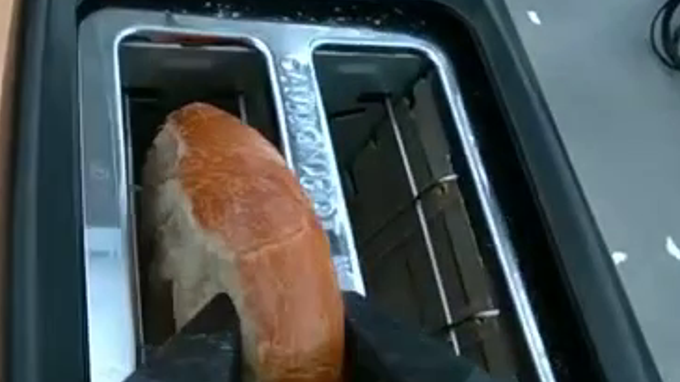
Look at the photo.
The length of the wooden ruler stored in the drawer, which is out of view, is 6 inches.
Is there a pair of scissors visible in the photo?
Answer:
No, there is no pair of scissors visible in the photo.
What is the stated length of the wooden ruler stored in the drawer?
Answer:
6 inches
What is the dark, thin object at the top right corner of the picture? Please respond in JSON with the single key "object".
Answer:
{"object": "black cable"}
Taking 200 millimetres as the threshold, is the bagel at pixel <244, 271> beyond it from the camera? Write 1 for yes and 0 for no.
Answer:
0
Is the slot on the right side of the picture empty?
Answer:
Yes, it is.
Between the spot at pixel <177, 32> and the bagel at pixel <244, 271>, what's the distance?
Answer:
about 65 millimetres
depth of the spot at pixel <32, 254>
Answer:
about 93 millimetres
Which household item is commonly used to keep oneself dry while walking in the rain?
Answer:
An umbrella
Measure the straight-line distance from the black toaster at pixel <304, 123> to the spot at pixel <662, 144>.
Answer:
about 1780 millimetres
